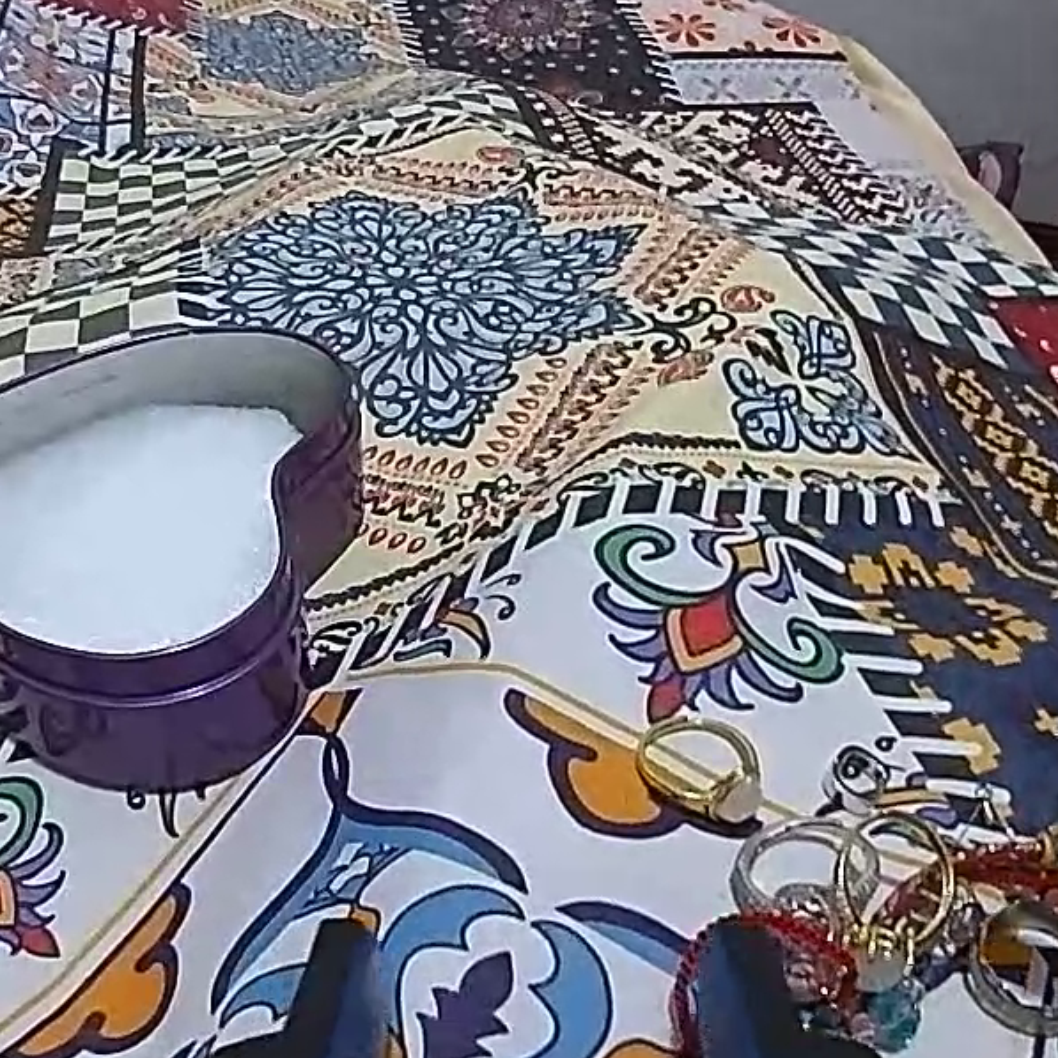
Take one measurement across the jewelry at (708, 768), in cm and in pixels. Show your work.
Real span ≈ 2.0 cm
Opposite edges: (638, 745), (760, 786)
Span in the image = √((760 − 638)² + (786 − 745)²) = 129 px
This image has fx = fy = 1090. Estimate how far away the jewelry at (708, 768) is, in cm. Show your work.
Depth = focal length × real span ÷ span in the image = 1090 × 2.0 ÷ 129 = 16.9 cm
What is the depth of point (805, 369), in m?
0.258
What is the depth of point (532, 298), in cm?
29.1
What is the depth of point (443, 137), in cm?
36.6
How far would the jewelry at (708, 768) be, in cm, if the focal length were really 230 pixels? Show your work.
Depth = focal length × real span ÷ span in the image = 230 × 2.0 ÷ 129 = 3.6 cm
